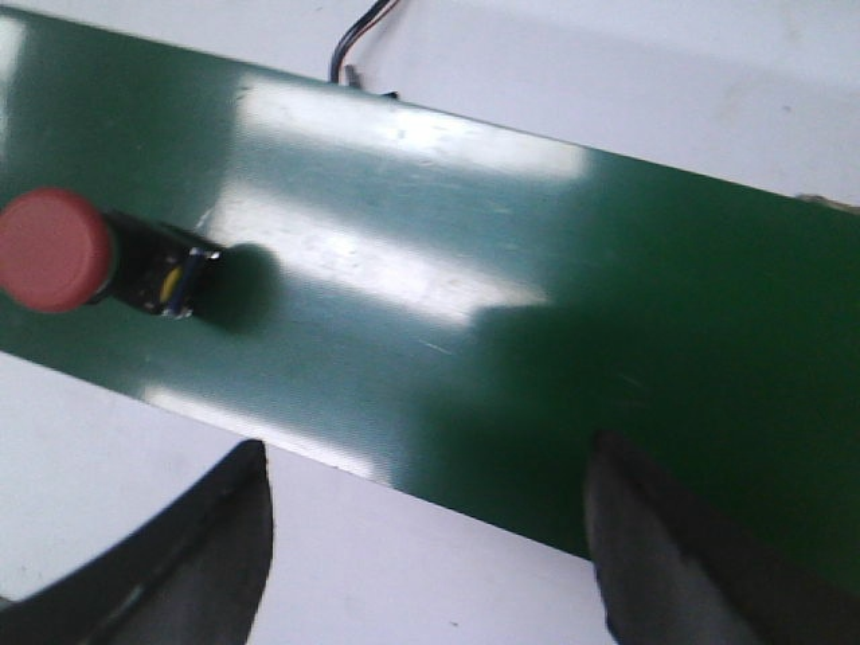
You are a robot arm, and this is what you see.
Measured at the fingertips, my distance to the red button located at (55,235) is 5.6 in.
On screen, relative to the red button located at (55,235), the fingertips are lower.
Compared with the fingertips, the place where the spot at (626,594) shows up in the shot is lower.
